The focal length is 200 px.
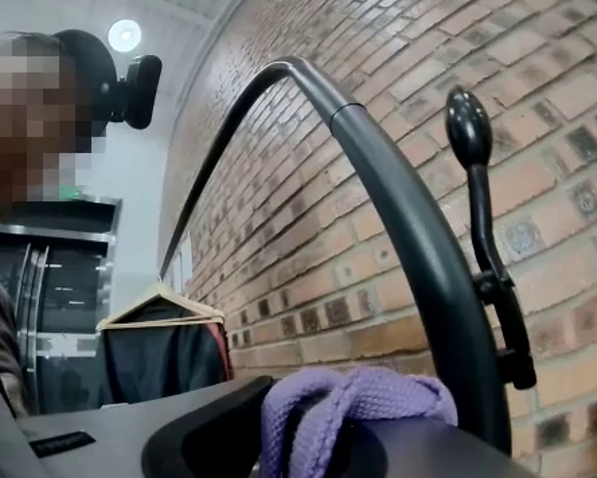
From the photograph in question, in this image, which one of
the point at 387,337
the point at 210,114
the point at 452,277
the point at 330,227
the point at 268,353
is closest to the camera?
the point at 452,277

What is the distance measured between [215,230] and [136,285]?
98.3 cm

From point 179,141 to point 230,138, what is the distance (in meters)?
2.671

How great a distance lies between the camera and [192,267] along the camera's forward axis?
1.000m

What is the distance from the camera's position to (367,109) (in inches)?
15.12

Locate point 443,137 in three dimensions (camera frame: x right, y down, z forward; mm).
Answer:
(222, -161, 275)

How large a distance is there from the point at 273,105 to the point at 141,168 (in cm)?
324.6

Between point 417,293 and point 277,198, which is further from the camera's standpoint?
point 277,198

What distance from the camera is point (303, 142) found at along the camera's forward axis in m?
0.505

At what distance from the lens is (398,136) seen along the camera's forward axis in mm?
329

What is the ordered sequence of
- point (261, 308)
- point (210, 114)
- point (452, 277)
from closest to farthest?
point (452, 277), point (261, 308), point (210, 114)

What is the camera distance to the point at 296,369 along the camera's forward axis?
38.6 cm

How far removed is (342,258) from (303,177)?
0.734 ft

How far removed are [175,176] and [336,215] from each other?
2176mm

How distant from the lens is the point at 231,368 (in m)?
0.572

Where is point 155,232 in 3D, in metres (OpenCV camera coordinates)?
(-1.912, -0.136, 2.361)

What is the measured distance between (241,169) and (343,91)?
0.676 metres

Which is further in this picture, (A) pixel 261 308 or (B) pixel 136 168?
(B) pixel 136 168

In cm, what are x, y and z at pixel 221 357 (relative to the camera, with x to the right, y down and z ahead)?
(-24.9, 38.6, 55.9)

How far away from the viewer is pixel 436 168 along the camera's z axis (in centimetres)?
27.9

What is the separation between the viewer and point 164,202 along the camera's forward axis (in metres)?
2.304

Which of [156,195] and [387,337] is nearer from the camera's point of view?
[387,337]

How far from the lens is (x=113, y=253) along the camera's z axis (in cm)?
186.8
